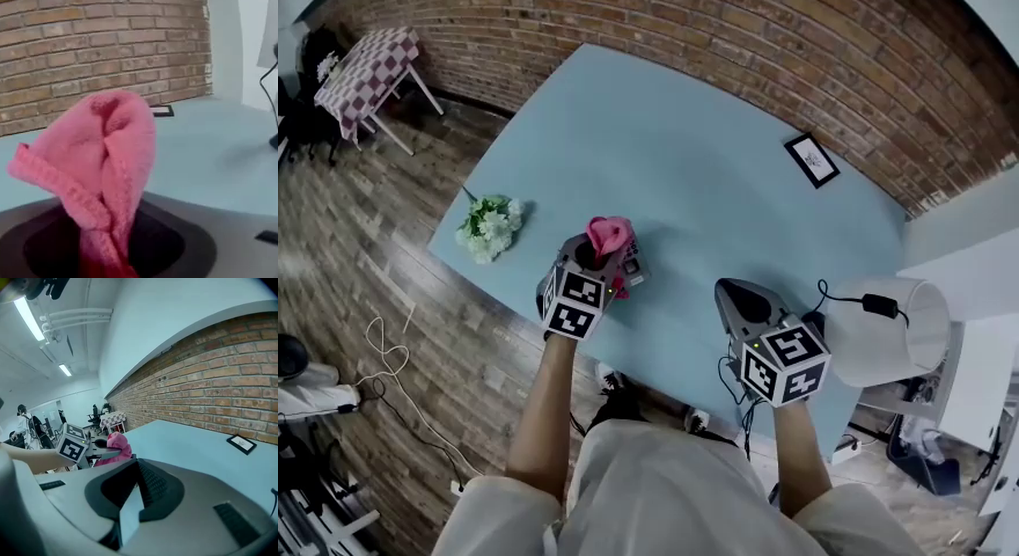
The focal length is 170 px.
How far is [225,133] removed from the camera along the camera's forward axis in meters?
0.52

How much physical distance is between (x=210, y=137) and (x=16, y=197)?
1.733 ft

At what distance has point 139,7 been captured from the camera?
1.927 feet

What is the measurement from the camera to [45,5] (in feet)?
1.39

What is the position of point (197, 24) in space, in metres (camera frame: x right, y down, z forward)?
(0.331, -0.562, 0.744)

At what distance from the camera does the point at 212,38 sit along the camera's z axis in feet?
2.64

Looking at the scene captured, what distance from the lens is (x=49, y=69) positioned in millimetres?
530

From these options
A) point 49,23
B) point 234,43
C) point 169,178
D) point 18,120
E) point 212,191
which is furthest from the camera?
point 234,43

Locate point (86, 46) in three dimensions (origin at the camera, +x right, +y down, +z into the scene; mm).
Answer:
(-192, -362, 560)

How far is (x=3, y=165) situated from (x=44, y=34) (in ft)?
1.62

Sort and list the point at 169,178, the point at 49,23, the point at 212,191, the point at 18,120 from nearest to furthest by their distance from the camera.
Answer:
1. the point at 212,191
2. the point at 169,178
3. the point at 49,23
4. the point at 18,120

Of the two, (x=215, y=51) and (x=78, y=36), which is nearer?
(x=78, y=36)

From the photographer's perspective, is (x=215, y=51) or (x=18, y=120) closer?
(x=18, y=120)

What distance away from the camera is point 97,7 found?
51.4 centimetres

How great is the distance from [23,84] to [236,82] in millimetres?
970

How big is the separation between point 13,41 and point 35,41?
8.7 cm

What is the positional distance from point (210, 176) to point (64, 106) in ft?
1.83

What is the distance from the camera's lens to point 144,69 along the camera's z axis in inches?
27.95

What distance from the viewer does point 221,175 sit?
35.8 cm

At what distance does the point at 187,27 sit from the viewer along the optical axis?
72.5cm

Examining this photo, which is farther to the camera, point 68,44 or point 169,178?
point 68,44

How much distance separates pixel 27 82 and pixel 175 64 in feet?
2.22

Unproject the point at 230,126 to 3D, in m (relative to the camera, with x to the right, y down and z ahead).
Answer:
(0.310, -0.037, 0.561)
